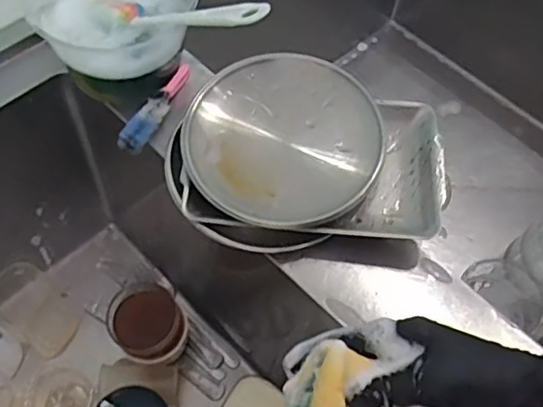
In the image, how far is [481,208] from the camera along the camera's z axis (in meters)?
0.856

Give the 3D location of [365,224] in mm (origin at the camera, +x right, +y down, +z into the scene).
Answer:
(76, 17, 492)

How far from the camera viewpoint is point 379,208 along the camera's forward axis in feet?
1.655

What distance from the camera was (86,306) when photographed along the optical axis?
2.468 feet

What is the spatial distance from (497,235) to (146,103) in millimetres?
525

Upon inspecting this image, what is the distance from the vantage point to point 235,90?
0.531 m

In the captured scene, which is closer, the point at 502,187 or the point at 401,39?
the point at 502,187

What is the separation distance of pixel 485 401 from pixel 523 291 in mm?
320

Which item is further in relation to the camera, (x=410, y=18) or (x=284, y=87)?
(x=410, y=18)

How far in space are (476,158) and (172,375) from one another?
532mm

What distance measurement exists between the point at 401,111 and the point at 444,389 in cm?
28.0

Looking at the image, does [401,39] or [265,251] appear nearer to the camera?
[265,251]

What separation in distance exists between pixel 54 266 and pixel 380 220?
461mm

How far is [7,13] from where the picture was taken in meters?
0.599

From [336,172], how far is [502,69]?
0.664 metres

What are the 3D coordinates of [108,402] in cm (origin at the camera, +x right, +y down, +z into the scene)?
(-15.8, 19.3, 59.0)

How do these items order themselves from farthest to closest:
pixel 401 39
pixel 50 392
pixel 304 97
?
pixel 401 39 → pixel 50 392 → pixel 304 97

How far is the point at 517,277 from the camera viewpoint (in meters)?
0.613

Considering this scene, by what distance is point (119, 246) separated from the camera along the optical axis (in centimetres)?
79.1

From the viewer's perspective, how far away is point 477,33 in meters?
1.009

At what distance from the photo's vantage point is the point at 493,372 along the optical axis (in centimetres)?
33.6

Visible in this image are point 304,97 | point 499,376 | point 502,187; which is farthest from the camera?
point 502,187

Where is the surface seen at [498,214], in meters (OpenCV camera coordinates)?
(0.319, 0.016, 0.851)
